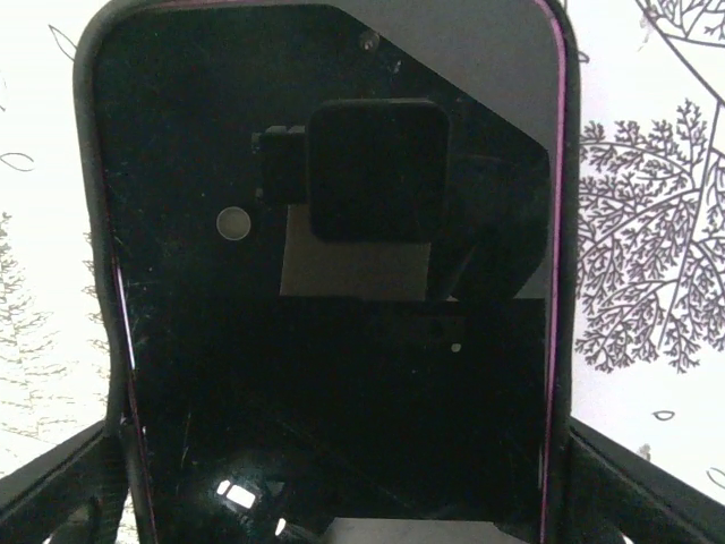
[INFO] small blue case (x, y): Can't see any small blue case
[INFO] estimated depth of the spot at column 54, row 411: 3.6 in
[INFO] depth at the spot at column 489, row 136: 3.2 in
